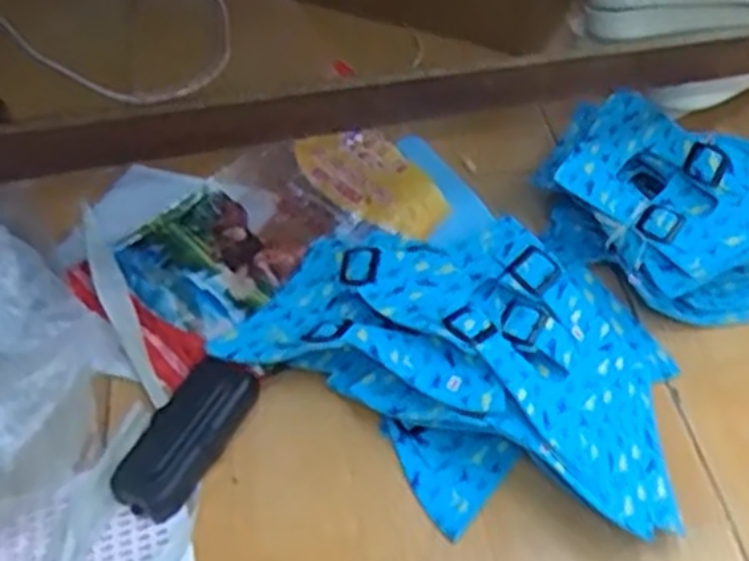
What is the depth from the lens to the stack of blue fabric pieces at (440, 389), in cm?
67.3
